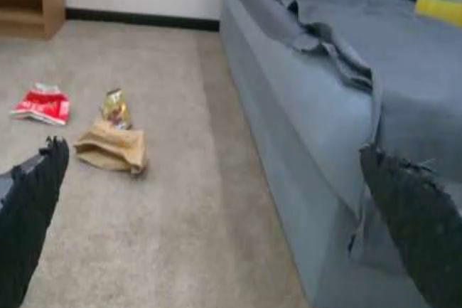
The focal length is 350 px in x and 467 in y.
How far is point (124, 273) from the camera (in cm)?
61.8
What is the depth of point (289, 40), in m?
0.66
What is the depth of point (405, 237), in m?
0.10
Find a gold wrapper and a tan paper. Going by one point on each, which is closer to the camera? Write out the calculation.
Gold wrapper: pixel (114, 107), depth: about 105.7 cm
Tan paper: pixel (109, 148), depth: about 83.3 cm
Compare the depths: 83.3 < 105.7
Closer: tan paper
